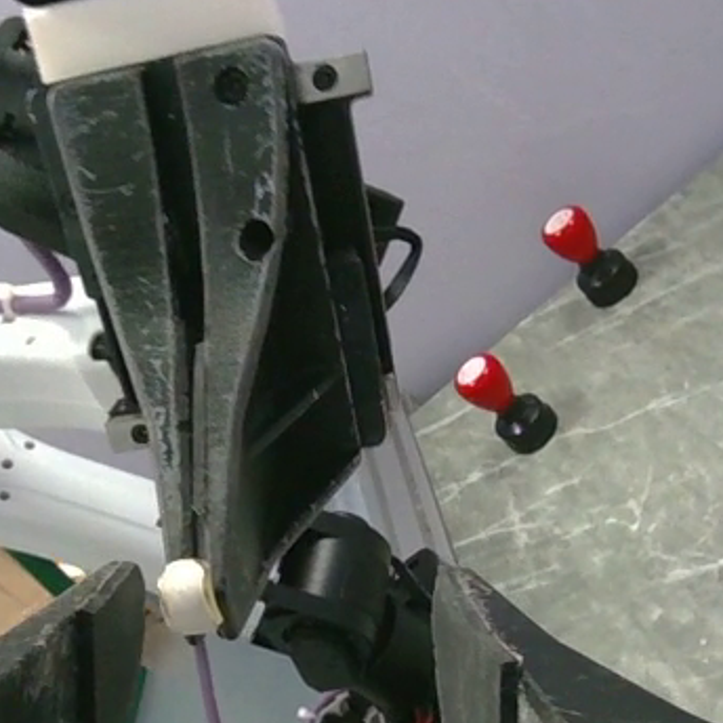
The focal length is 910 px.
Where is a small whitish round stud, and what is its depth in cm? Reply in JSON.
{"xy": [186, 589], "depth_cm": 16.6}
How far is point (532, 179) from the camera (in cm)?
70.8
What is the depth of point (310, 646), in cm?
50.2
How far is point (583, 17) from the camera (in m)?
0.644
